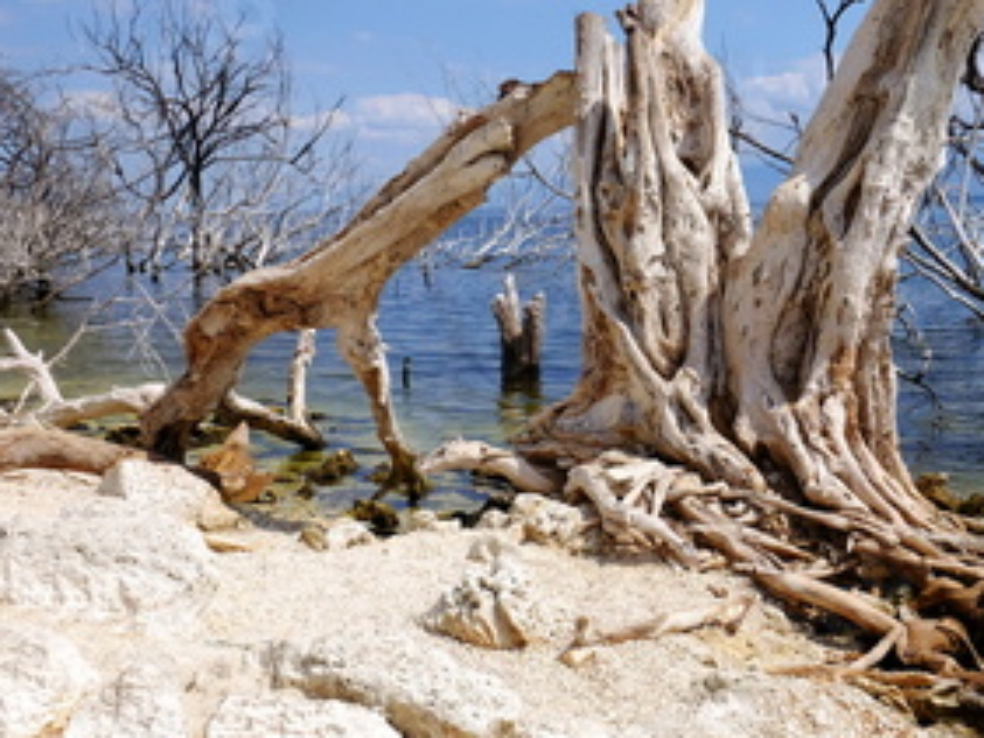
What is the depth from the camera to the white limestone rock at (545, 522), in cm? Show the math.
Edge pixels: (507, 510), (593, 534)
True size parallel to the image plane ≈ 39.6 cm
Size in pixels = sqrt((593 - 507)^2 + (534 - 510)^2) = 89 px
Focal length ≈ 1290 px
Distance = focal length * true size / size in pixels = 1290 * 39.6 / 89 = 574.0 cm
